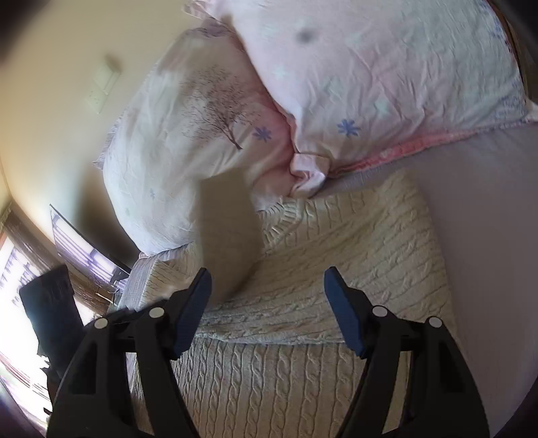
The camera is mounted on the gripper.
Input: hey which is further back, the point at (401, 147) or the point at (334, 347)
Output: The point at (401, 147).
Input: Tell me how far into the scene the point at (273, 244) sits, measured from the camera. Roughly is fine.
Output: 26 cm.
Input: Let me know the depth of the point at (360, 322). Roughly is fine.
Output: 7 cm.
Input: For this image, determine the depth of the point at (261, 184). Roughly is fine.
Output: 29 cm.
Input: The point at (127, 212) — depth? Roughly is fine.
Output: 41 cm.
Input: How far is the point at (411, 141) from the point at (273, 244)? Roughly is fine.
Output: 22 cm.
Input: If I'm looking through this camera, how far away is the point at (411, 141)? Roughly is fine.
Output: 20 cm.
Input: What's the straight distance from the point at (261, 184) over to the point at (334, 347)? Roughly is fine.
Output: 22 cm.
